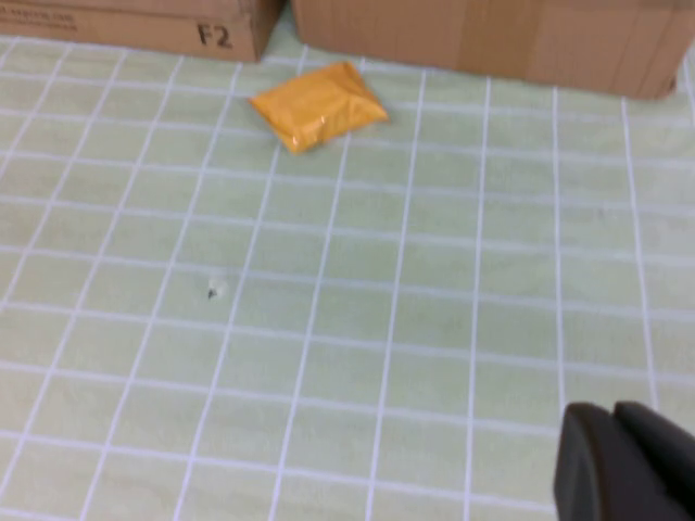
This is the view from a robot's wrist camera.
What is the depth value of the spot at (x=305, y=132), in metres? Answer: 0.433 metres
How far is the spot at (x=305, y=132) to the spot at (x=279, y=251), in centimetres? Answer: 8.4 centimetres
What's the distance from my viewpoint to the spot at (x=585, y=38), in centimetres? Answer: 43.2 centimetres
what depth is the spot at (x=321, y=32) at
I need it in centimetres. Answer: 48.4 centimetres
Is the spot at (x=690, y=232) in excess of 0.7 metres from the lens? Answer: no
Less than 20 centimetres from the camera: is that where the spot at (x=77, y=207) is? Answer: no
